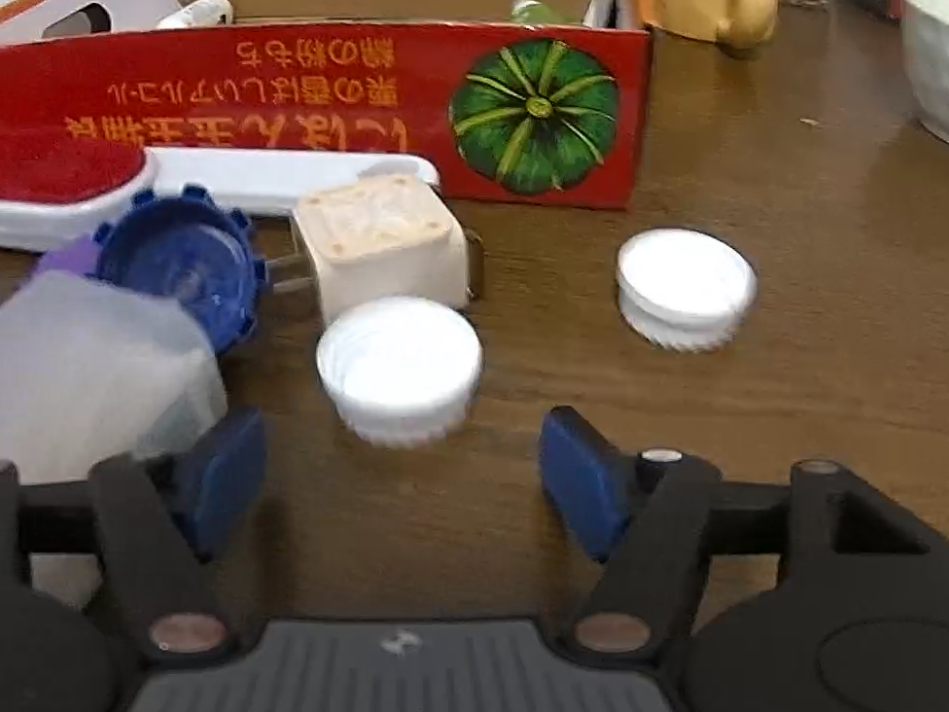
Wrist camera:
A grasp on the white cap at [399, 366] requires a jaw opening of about 4 centimeters.
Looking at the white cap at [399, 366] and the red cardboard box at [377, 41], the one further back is the red cardboard box.
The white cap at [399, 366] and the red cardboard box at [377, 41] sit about 12 centimeters from each other.
